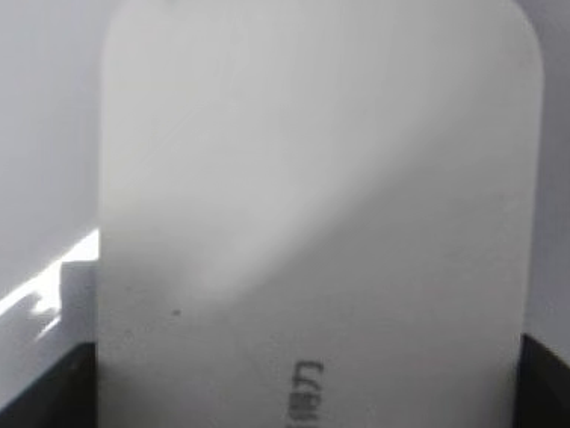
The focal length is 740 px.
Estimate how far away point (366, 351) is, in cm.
10.4
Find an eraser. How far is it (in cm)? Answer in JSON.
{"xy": [319, 168], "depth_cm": 10.2}
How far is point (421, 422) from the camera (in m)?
0.105
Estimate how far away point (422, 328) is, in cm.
10.4
